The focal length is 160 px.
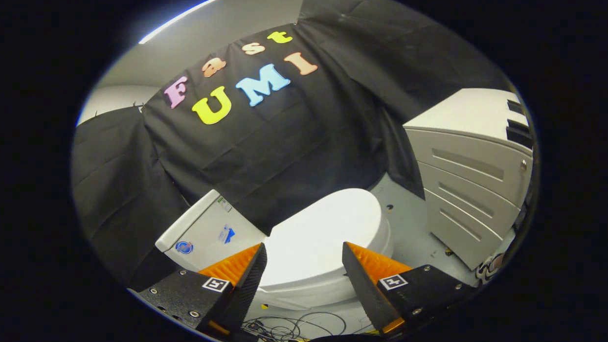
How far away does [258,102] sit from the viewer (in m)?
0.994

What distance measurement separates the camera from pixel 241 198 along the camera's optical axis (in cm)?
114.0

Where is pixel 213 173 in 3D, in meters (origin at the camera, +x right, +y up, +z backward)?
(-0.678, -0.021, -1.043)

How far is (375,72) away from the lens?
2.291 ft

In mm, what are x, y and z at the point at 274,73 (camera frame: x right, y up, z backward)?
(-226, 844, -946)

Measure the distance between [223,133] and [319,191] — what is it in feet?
2.924

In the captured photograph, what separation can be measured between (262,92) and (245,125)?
0.302 metres

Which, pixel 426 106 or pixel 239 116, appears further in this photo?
pixel 239 116

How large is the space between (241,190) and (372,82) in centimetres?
126.5

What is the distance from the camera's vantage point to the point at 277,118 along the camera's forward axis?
3.435ft

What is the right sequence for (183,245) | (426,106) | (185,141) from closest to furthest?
(183,245) < (426,106) < (185,141)

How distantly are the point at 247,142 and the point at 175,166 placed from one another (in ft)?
2.153

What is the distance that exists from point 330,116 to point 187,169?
119.6 cm

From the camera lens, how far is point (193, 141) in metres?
0.948

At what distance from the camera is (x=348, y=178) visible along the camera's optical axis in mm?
1263

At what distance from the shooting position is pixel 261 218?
1.208 metres

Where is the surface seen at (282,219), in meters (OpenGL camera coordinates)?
(-0.175, -0.463, -1.240)

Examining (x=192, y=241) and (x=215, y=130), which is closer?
(x=192, y=241)

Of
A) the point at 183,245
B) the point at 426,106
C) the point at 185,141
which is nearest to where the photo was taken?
the point at 183,245

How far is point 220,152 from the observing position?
102.4 cm

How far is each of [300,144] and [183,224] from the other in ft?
3.083

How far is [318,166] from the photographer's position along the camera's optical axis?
1184mm
